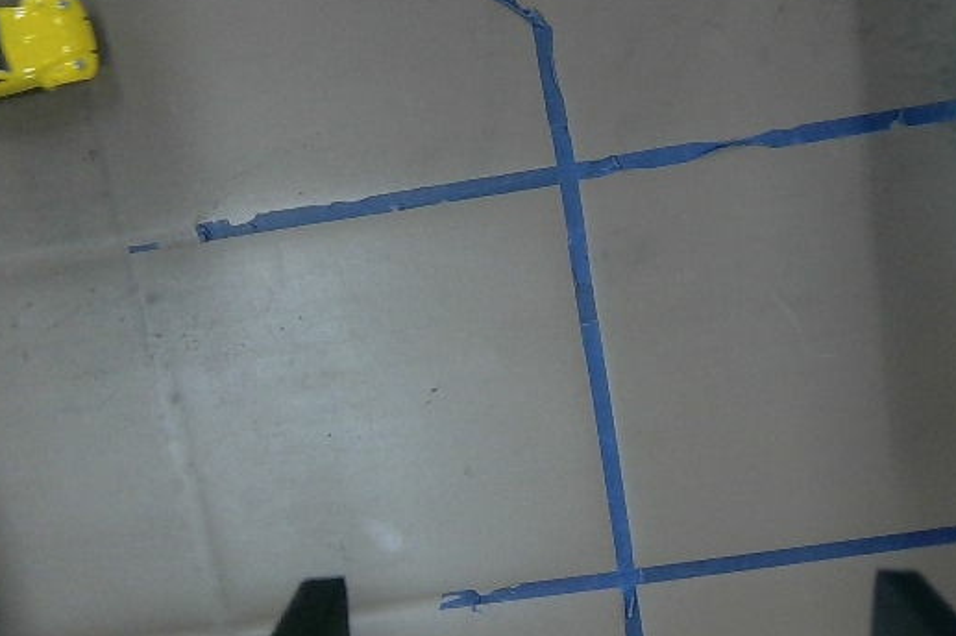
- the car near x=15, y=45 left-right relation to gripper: Left
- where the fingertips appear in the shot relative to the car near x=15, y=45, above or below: Below
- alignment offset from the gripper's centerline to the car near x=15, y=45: Left by 28.5 cm / up by 15.4 cm
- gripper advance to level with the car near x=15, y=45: 29.5 cm
